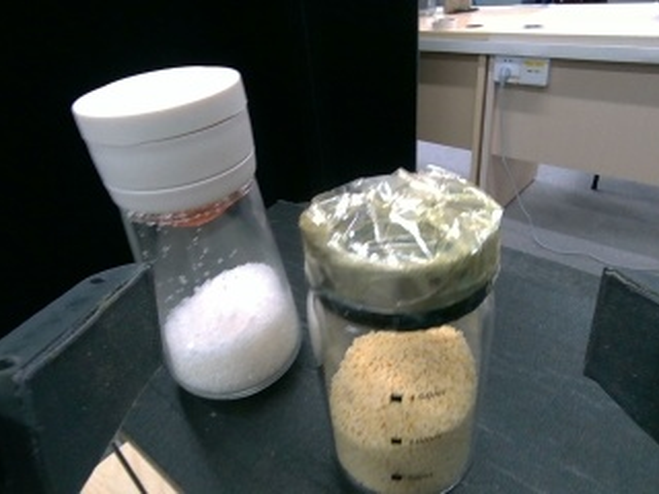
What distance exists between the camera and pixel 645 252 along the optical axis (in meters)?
1.60

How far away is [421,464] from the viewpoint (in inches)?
5.83

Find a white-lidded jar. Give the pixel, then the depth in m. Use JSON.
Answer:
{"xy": [196, 237], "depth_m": 0.162}

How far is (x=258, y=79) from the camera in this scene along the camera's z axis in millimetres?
1184

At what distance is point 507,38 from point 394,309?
154.8cm

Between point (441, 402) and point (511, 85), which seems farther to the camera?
point (511, 85)

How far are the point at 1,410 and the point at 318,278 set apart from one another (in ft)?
0.26

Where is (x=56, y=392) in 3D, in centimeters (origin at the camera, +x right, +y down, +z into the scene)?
(-3.8, 2.0, 6.2)

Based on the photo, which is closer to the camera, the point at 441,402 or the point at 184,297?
the point at 441,402

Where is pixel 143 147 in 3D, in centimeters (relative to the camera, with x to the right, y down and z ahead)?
(-5.8, -3.1, 14.0)

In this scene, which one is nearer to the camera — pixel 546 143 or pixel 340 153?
pixel 340 153

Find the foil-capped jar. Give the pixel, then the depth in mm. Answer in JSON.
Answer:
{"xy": [402, 330], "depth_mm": 117}

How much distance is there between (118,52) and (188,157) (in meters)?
0.99

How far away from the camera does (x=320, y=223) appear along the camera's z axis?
0.12 metres

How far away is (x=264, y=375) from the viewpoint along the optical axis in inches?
8.05

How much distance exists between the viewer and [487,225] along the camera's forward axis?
0.383 ft

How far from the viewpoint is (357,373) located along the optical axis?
132 mm

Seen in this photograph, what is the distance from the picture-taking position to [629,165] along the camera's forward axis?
1.36m

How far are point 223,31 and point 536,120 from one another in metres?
1.03
